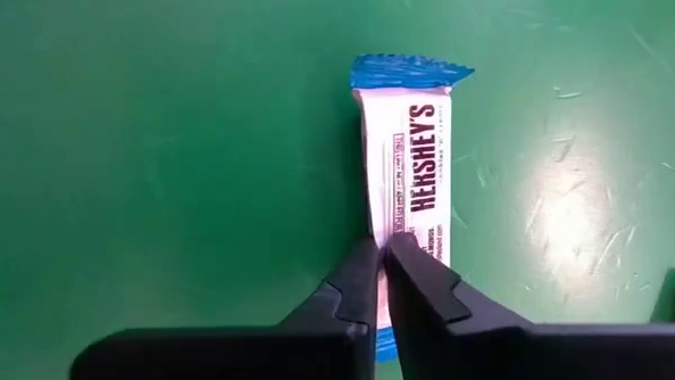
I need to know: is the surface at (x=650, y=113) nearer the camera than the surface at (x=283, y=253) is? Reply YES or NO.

NO

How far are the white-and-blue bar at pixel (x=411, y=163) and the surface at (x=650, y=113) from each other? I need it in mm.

approximately 120 mm

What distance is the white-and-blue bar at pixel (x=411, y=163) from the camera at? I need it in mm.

approximately 99 mm

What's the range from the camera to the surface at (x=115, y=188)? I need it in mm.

approximately 82 mm

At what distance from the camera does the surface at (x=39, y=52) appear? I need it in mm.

approximately 73 mm

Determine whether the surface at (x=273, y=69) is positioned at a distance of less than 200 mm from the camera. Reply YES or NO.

YES

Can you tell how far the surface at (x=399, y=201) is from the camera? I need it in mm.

approximately 100 mm

